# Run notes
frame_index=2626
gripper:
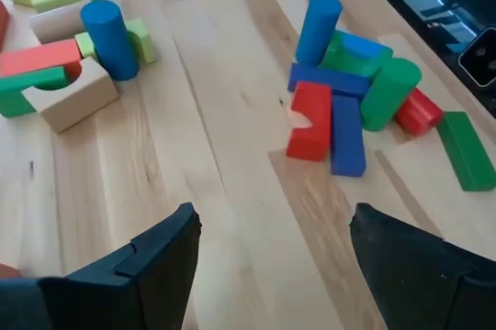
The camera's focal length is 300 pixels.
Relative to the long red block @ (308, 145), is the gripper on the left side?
Yes.

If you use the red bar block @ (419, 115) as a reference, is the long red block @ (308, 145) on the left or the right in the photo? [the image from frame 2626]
left

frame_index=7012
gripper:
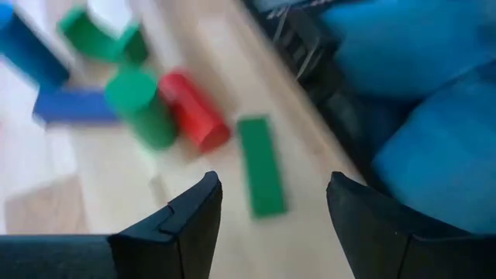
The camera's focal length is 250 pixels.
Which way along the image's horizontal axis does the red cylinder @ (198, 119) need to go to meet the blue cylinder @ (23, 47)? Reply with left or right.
left

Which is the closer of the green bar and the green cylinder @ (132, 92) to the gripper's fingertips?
green bar

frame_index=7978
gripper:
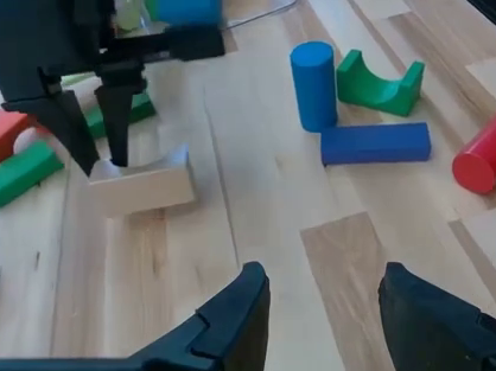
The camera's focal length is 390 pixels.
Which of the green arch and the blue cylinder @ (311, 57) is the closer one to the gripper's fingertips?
blue cylinder

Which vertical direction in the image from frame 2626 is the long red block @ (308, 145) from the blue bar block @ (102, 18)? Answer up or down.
down

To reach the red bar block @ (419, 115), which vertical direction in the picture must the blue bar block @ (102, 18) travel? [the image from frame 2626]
down

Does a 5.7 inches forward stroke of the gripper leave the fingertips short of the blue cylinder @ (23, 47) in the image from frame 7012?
No.

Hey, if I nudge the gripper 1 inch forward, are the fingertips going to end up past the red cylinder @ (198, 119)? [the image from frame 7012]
No.

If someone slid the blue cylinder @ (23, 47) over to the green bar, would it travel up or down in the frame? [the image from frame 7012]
down

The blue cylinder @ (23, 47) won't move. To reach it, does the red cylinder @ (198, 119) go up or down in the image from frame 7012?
up

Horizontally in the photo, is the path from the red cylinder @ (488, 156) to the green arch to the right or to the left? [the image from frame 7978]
left

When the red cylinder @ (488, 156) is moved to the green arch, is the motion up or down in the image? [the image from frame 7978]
up

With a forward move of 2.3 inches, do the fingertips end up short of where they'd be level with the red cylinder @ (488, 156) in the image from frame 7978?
Yes.

